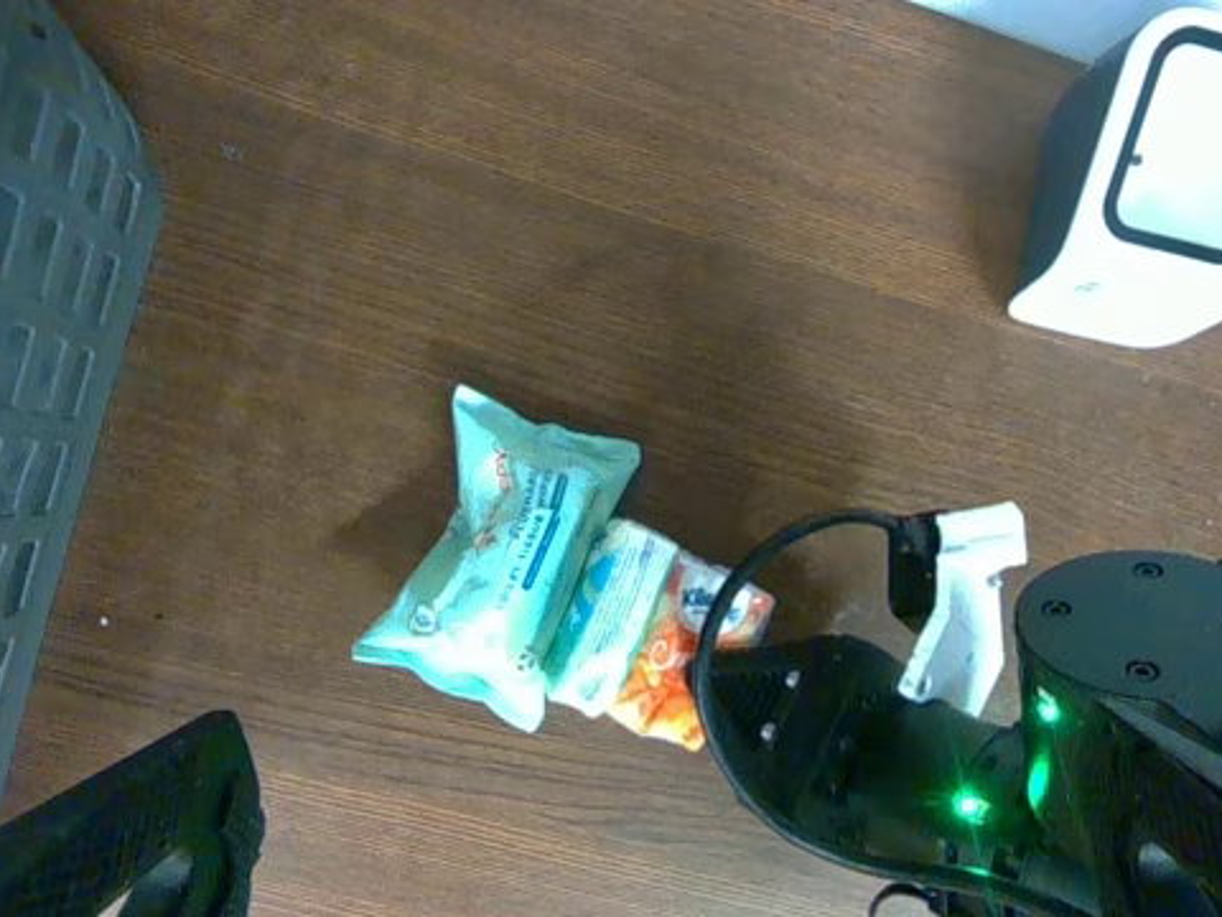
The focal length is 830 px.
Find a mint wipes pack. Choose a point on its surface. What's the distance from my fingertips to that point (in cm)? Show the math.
Where the fingertips would meet: pixel (662, 752), depth ≈ 9.5 cm
Mint wipes pack: pixel (467, 627), depth ≈ 32.0 cm
Ahead = object depth - fingertip depth = 32.0 - 9.5 = 22.5 cm
Right of the fingertips ≈ -7.8 cm
Down from the fingertips ≈ 3.1 cm
Distance = √(ahead² + right² + down²) = √(22.5² + (-7.8)² + 3.1²) = 24.0 cm
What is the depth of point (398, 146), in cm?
37.3
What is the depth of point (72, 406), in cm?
31.4
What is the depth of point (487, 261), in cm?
37.5
